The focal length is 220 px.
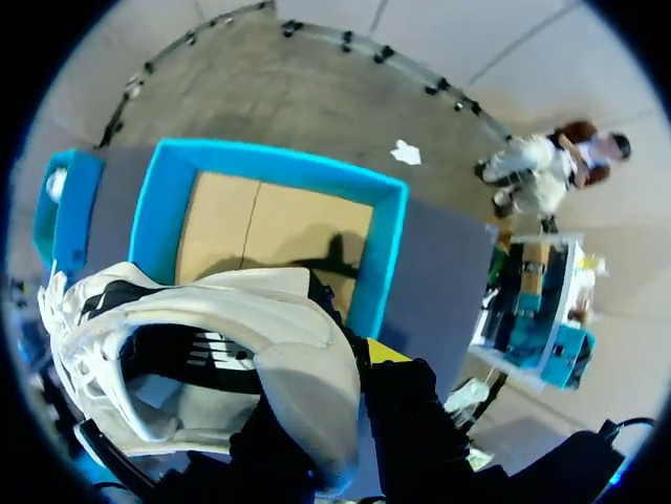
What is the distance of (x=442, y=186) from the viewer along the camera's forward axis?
128.9 cm

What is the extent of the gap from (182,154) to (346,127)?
1123 millimetres

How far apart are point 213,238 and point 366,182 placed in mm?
288

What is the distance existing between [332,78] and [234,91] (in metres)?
0.673

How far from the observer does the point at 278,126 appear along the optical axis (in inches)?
42.42

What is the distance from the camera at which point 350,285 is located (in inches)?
15.65

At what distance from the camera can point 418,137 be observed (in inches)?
49.01

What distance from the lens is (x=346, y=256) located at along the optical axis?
39.4cm

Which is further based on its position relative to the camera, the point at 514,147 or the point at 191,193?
the point at 514,147

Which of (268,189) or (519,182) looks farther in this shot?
(519,182)

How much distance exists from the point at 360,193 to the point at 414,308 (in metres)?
0.250

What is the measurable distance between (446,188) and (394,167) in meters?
0.377

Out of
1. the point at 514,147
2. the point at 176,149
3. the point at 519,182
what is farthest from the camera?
the point at 519,182

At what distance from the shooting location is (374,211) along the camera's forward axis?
0.383 meters

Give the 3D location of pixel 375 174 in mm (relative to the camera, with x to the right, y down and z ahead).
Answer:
(32, -103, 258)

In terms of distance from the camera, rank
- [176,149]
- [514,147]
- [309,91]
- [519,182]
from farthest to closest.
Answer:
[519,182], [309,91], [514,147], [176,149]

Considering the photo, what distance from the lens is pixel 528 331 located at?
86.8 cm

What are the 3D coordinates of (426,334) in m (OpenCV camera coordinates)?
(0.163, 0.164, 0.435)

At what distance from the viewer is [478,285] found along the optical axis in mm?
458

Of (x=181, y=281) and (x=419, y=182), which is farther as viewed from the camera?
(x=419, y=182)

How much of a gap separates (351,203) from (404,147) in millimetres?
1078

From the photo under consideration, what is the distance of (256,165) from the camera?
283 mm

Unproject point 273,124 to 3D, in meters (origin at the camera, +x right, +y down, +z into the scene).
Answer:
(-0.454, -0.786, 1.070)
